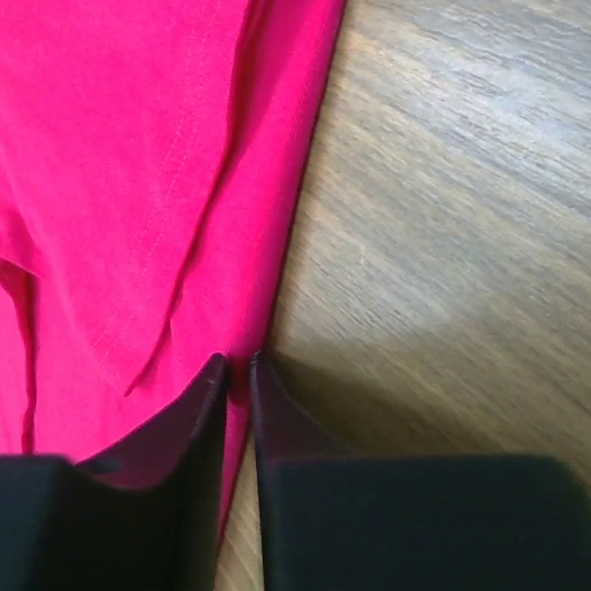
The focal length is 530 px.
[request] how far forward must the claw go to be level with the pink-red cloth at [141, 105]
Answer in metres. Leave out the unit.
[reply] 0.071
[request] From the wrist camera, does the pink-red cloth show up left or right of the gripper?
[reply] left
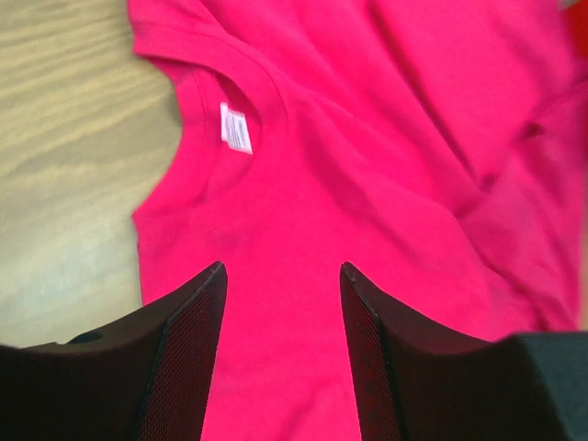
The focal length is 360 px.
[request] how far forward must the claw go to be level with the white neck label
Answer in metres. Leave out the unit.
[reply] 0.147
[request] From the wrist camera, does the white neck label show up left or right of the gripper?
[reply] left
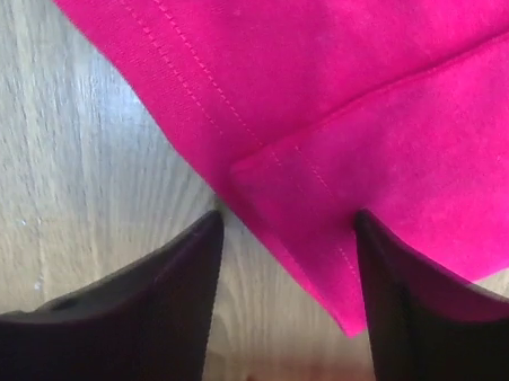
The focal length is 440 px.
[request] how far forward must the claw go to be level with the pink-red cloth at [430, 56]
Answer in metres. Leave out the unit.
[reply] 0.020
[request] From the wrist camera, does the pink-red cloth at [430, 56] show up left or right of the gripper?
[reply] right
